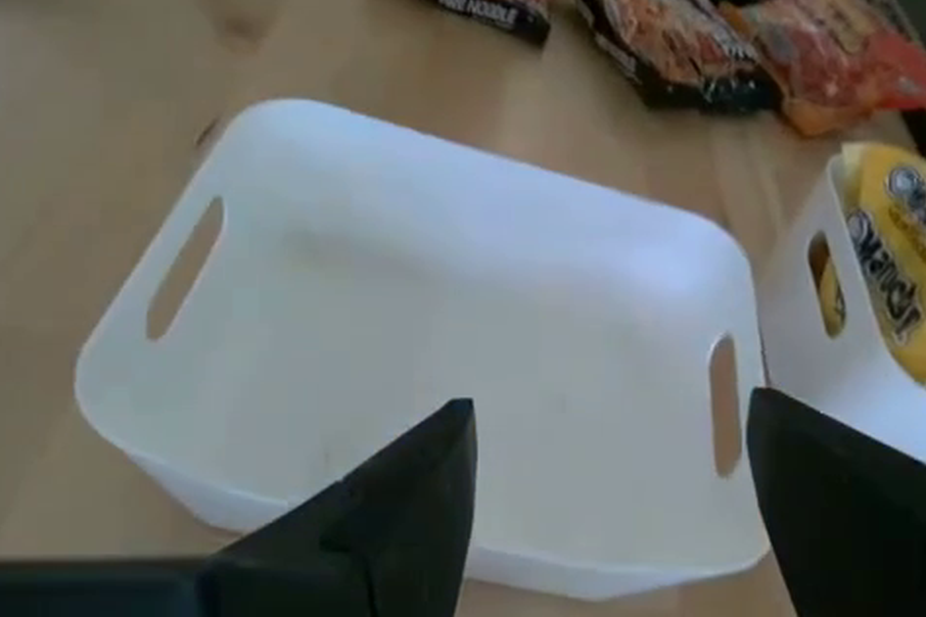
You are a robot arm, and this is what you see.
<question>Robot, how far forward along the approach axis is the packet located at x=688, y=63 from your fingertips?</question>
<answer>35.4 centimetres.</answer>
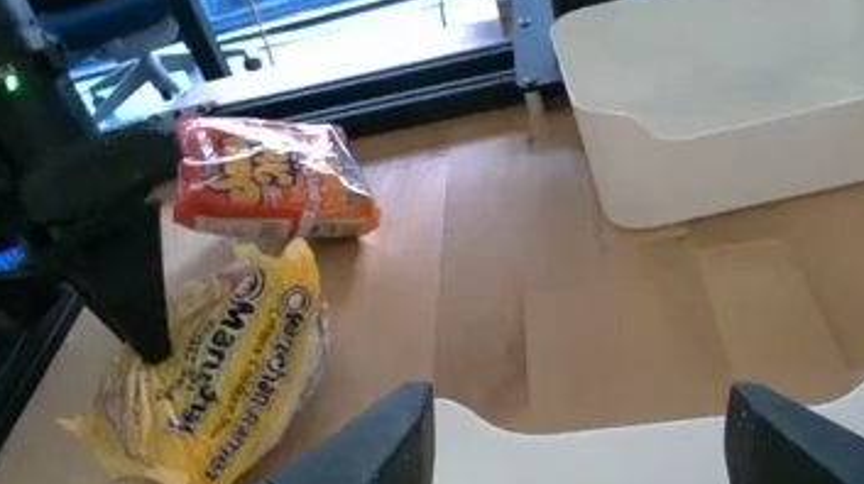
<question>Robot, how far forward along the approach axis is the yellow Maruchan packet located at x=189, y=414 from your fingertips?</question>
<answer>20.9 centimetres.</answer>
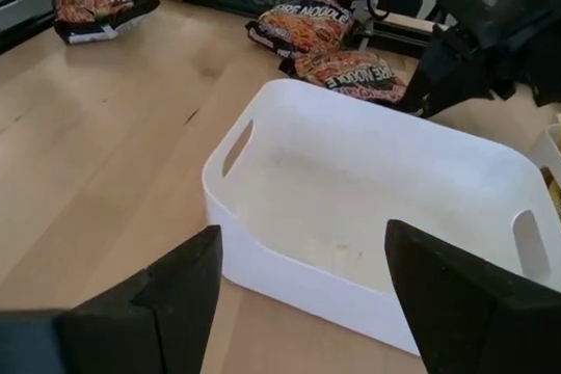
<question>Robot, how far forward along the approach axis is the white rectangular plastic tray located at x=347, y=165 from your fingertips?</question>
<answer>19.3 centimetres.</answer>
